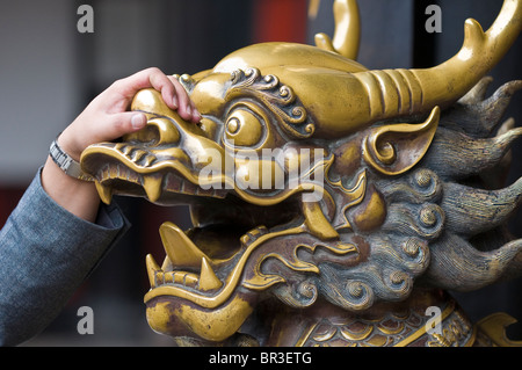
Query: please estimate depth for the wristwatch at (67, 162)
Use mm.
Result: 1094 mm
